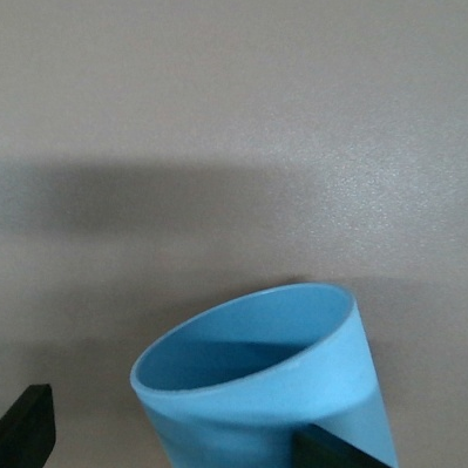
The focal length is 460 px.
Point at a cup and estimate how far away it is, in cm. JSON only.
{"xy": [298, 371], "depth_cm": 12.8}
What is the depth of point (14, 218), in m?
0.19
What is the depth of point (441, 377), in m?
0.18
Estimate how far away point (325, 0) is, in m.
0.18
